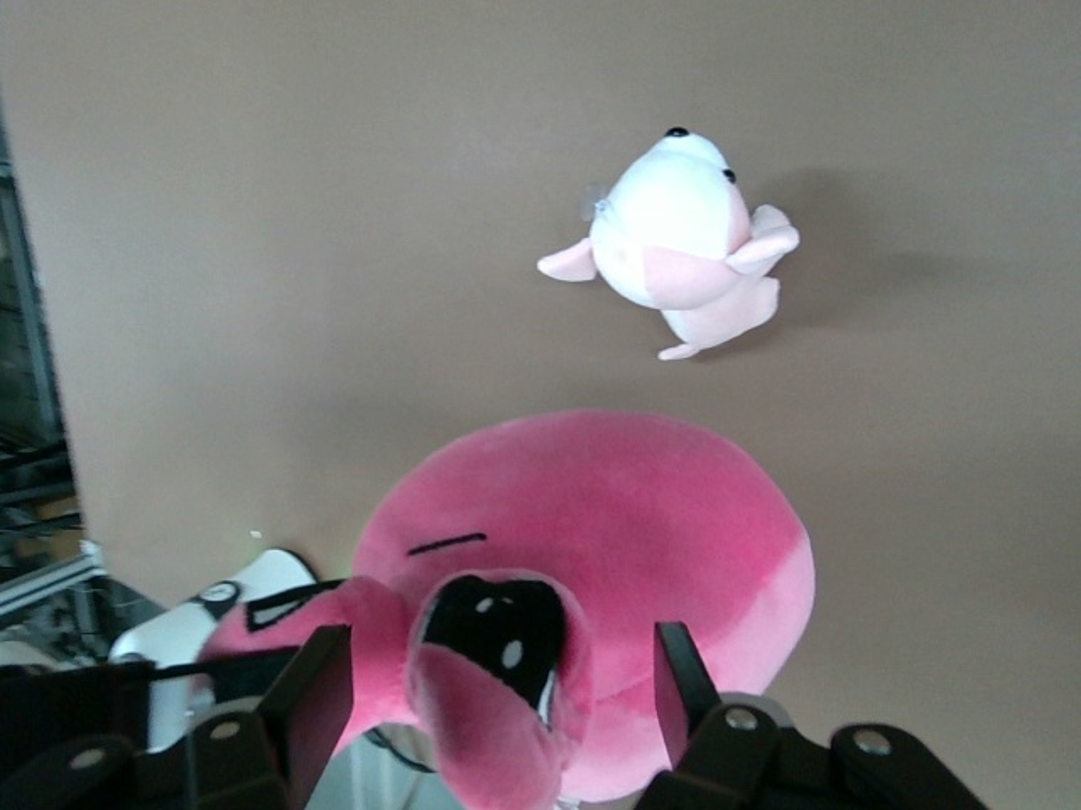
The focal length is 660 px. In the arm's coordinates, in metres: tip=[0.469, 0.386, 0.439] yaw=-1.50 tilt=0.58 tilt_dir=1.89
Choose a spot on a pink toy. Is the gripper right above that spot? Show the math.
Pink toy: at (519, 566)
Going straight down, the gripper lands at: (532, 618)
Gap right in the image ≈ -0.018 m
Gap up in the image ≈ 0.001 m
Image right, in the arm's axes = (cos(yaw), sin(yaw)) = (cos(-1.50), sin(-1.50)) = (0.071, -0.997)
Image up, in the arm's axes = (-sin(yaw), cos(yaw)) = (0.997, 0.071)
Move = gap right * image right + gap up * image up = -0.018 * (0.071, -0.997) + 0.001 * (0.997, 0.071) = (0.000, 0.018) m
Target = tip + move = (0.469, 0.386) + (0.000, 0.018) = (0.469, 0.404) m
Length of the move = sqrt(0.000^2 + 0.018^2) = 0.018 m
Lined up (within 0.02 m)? 0.018 < 0.02, so yes
